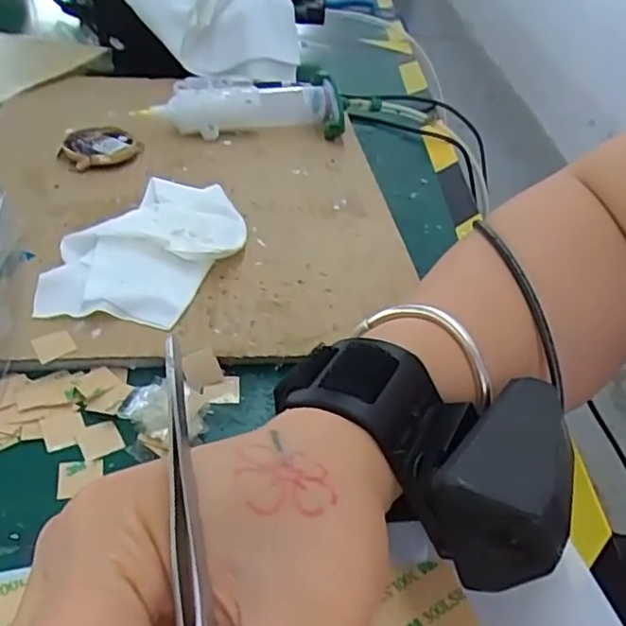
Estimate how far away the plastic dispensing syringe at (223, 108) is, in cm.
44.3
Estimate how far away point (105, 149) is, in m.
0.398
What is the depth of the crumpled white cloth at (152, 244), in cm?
32.2
